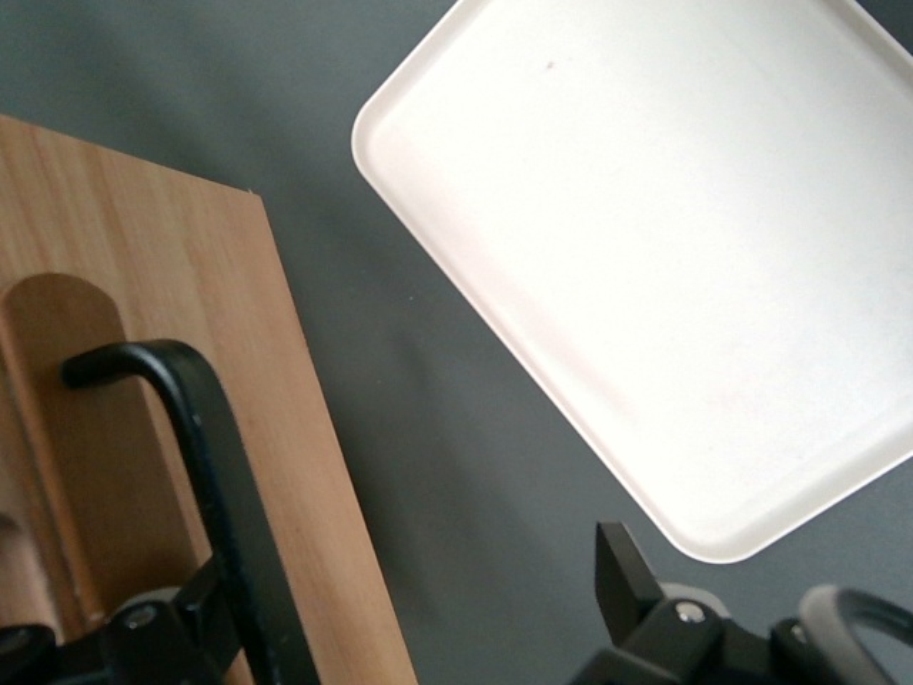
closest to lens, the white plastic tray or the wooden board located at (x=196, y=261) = wooden board
